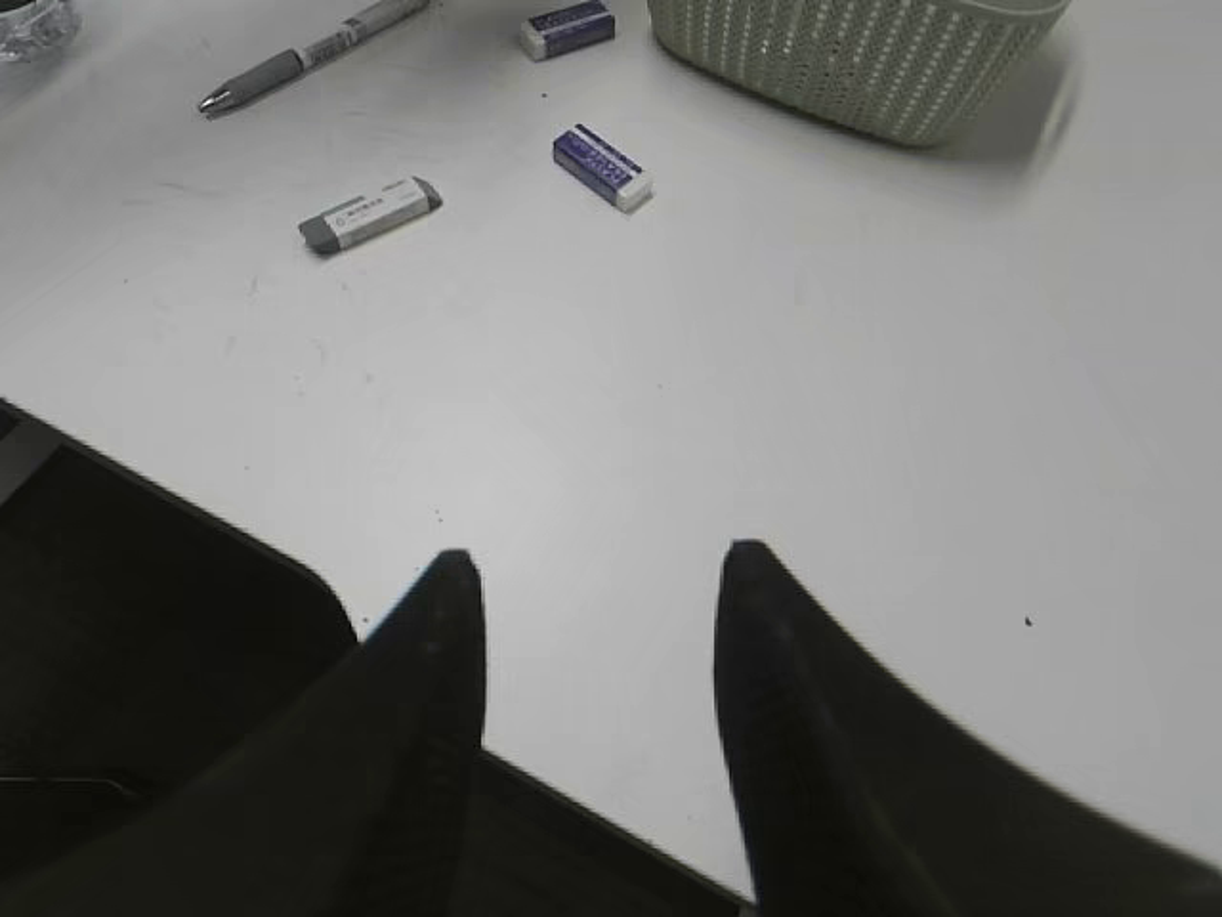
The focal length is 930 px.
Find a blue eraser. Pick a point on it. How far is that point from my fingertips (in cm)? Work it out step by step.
Where the fingertips would meet: at (604, 619), depth ≈ 12.1 cm
Blue eraser: at (602, 167), depth ≈ 43.9 cm
Forward = object depth - fingertip depth = 43.9 - 12.1 = 31.8 cm
Right of the fingertips ≈ -0.4 cm
Down from the fingertips ≈ -14.5 cm
Distance = √(forward² + right² + down²) = √(31.8² + (-0.4)² + (-14.5)²) = 35.0 cm
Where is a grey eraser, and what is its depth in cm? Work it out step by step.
Pixel: (367, 214)
Edges: (306, 244), (430, 187)
Apparent span = √((430 - 306)² + (244 - 187)²) = 136 px
Real span ≈ 6.0 cm
Distance from the camera = focal length · real span / apparent span = 930 · 6.0 / 136 = 41.0 cm
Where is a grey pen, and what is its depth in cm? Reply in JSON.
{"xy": [308, 58], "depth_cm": 46.6}
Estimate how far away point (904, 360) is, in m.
0.407
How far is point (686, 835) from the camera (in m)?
0.304
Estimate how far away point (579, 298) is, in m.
0.411
